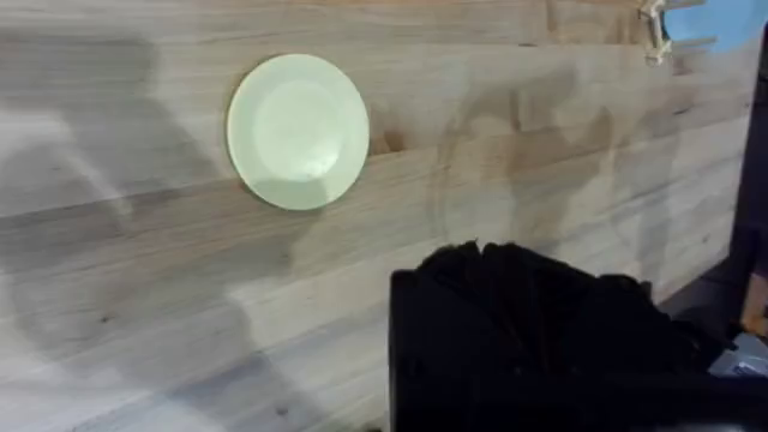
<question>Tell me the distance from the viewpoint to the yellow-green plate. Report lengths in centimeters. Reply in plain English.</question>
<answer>The camera sees the yellow-green plate at a depth of 32.9cm.</answer>
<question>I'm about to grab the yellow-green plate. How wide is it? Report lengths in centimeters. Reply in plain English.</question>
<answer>From the image, the width of the yellow-green plate is estimated at 11.3cm.</answer>
